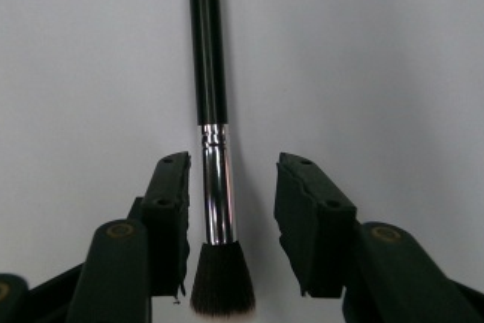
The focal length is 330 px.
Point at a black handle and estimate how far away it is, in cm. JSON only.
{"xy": [202, 39], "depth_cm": 12.4}
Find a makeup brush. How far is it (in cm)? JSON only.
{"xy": [221, 298], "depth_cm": 12.0}
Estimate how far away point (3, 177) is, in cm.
13.7
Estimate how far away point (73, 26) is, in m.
0.133
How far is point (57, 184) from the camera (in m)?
0.136
